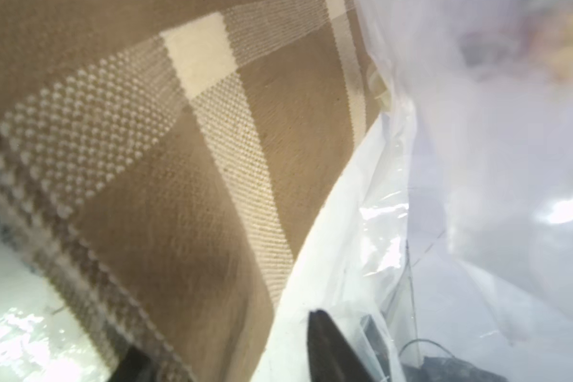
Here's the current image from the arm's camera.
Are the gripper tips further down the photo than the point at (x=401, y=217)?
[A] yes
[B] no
A
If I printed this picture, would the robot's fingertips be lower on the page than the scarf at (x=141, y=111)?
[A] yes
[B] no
A
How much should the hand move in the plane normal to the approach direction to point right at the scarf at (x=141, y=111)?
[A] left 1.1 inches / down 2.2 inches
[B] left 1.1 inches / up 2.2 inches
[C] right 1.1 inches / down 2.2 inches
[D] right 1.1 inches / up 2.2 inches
B
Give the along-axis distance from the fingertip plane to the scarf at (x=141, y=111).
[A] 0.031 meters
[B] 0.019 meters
B
